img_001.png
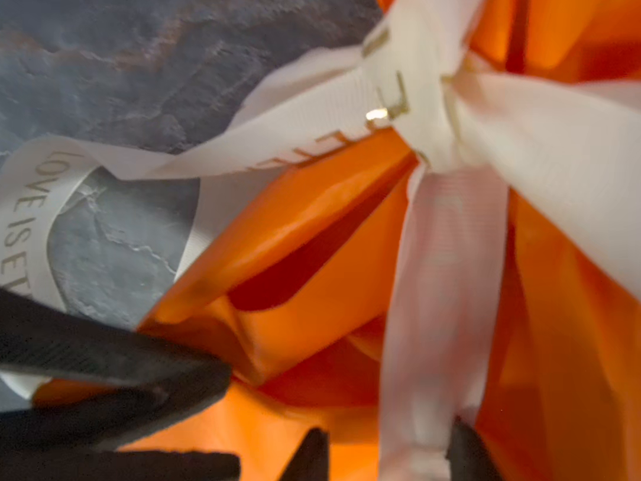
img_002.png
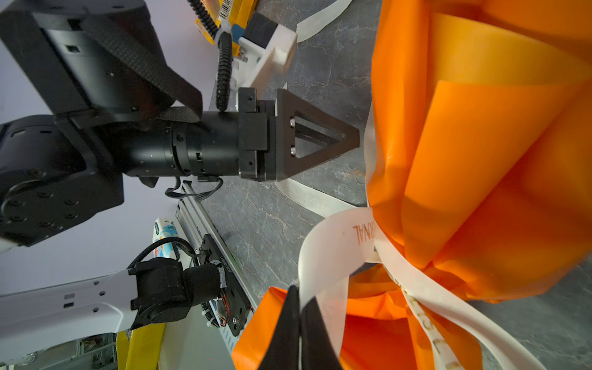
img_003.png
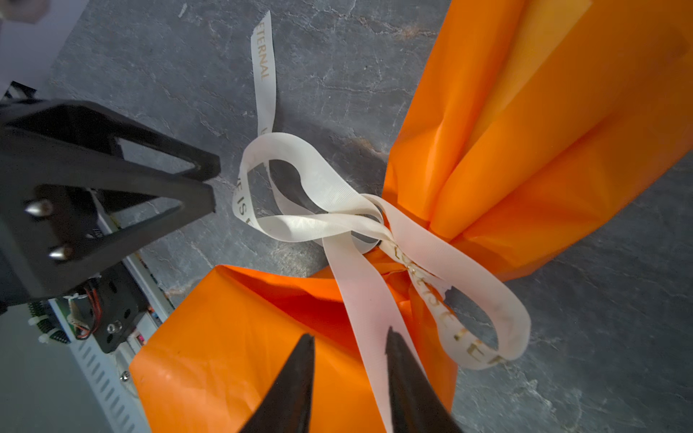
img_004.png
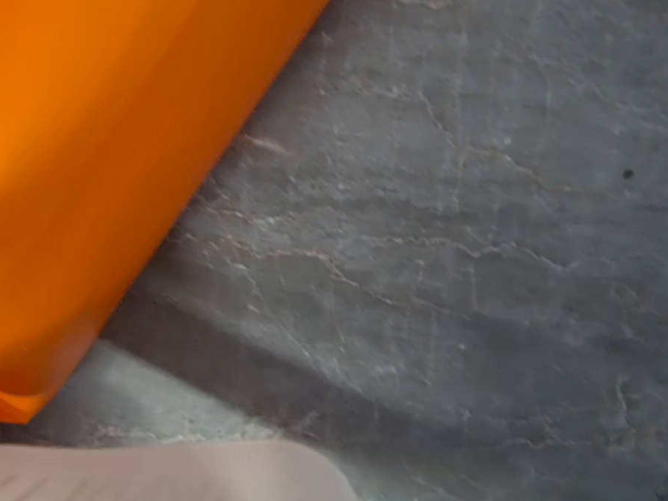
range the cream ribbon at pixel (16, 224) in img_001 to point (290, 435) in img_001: 14.1 centimeters
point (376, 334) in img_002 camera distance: 15.4 centimeters
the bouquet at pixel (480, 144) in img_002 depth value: 7.7 centimeters
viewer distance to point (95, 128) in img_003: 14.7 centimeters
